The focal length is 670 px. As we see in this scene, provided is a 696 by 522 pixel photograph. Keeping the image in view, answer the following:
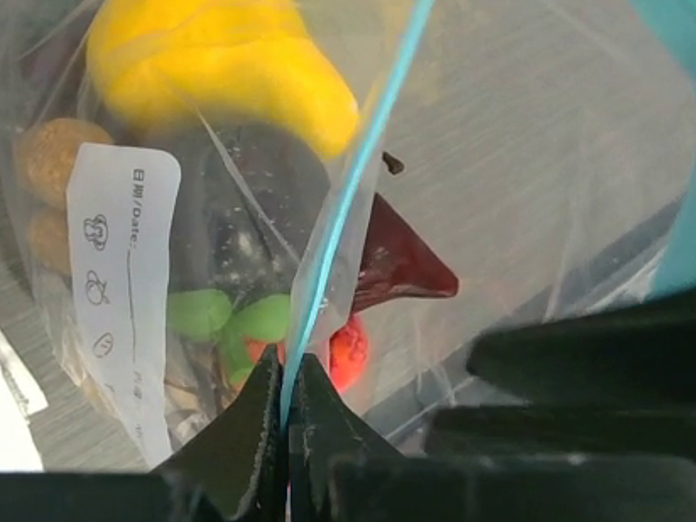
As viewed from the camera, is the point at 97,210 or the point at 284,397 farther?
the point at 97,210

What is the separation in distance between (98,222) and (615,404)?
13.6 cm

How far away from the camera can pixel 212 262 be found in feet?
0.598

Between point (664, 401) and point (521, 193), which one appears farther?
point (521, 193)

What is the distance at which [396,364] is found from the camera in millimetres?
426

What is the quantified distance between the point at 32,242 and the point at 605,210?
0.359 m

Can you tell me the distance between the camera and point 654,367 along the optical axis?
0.144 m

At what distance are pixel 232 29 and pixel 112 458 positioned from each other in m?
0.231

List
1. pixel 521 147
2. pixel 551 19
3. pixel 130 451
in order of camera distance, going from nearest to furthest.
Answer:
pixel 130 451 → pixel 551 19 → pixel 521 147

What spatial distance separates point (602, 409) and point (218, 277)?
0.339ft

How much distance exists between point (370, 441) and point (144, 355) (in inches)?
4.16

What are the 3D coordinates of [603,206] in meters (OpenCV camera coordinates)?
(0.171, -0.036, 0.458)

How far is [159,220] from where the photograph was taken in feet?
0.553

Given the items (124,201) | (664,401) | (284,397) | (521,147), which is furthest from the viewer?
(521,147)

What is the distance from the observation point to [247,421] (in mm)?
99

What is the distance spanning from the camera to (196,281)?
7.11 inches

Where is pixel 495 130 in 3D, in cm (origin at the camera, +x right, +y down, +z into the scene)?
(9.1, -8.0, 42.0)

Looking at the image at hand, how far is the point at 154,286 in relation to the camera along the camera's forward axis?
0.173m

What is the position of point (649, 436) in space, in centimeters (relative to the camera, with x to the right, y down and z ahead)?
(5.1, 3.0, 11.5)

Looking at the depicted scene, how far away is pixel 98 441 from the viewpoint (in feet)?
1.059

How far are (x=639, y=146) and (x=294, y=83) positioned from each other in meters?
0.322

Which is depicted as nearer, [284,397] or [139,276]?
[284,397]

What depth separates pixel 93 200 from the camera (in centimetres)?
17.2
